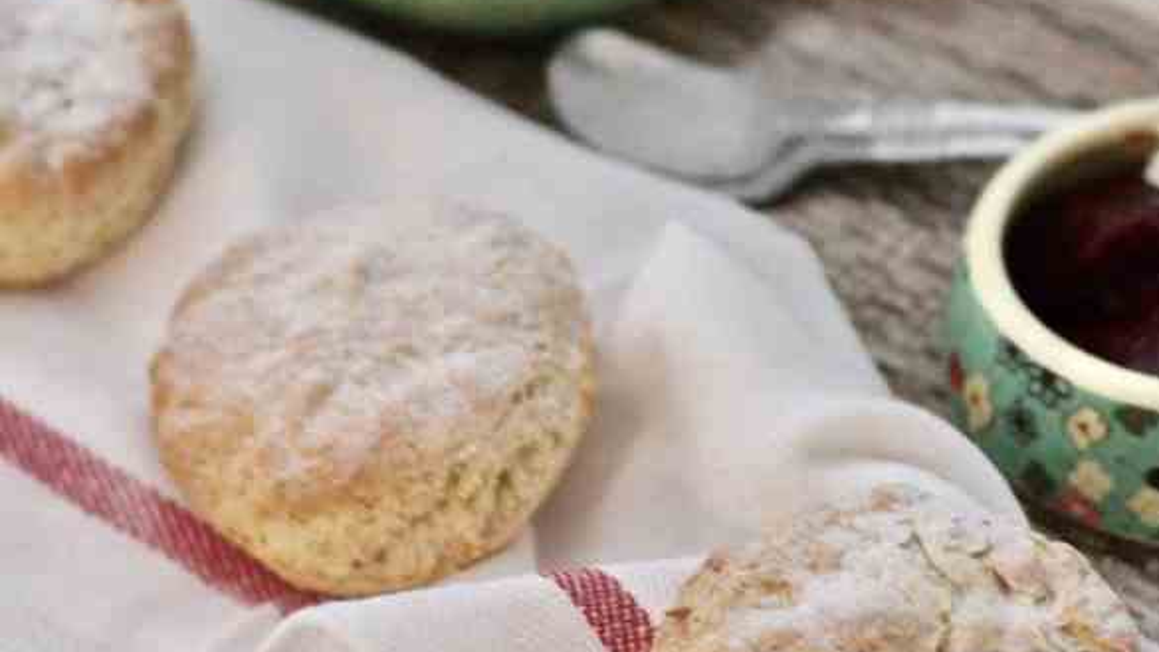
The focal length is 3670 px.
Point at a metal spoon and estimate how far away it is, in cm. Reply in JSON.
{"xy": [757, 121], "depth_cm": 62.1}
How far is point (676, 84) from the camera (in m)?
0.627
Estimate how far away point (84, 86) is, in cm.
57.8
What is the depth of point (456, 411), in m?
0.527
